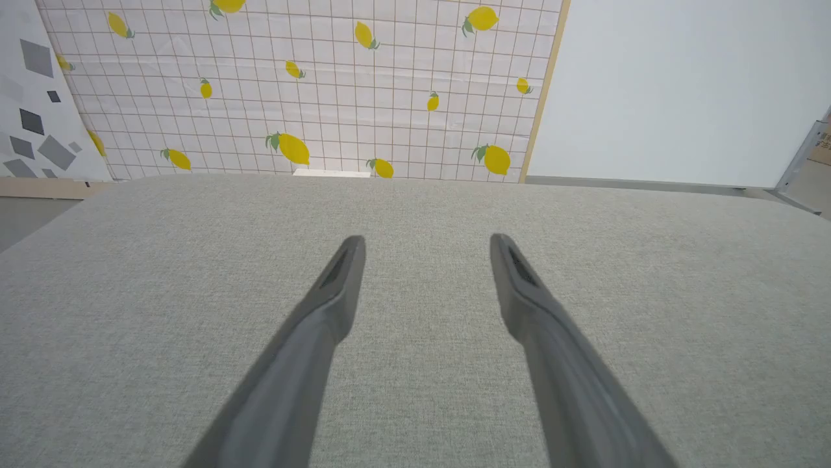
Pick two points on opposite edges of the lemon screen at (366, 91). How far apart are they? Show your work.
True span ≈ 126.6 cm
Endpoints: (71, 91), (541, 91)
Span in the image = 541 - 71 = 470 px
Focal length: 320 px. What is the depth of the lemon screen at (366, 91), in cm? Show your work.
Distance = focal length · true span / span in the image = 320 · 126.6 / 470 = 86.2 cm
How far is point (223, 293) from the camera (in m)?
0.236
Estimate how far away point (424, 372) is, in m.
0.191
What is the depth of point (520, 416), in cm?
17.4
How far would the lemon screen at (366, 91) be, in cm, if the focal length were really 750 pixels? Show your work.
Distance = focal length · true span / span in the image = 750 · 126.6 / 470 = 202.0 cm
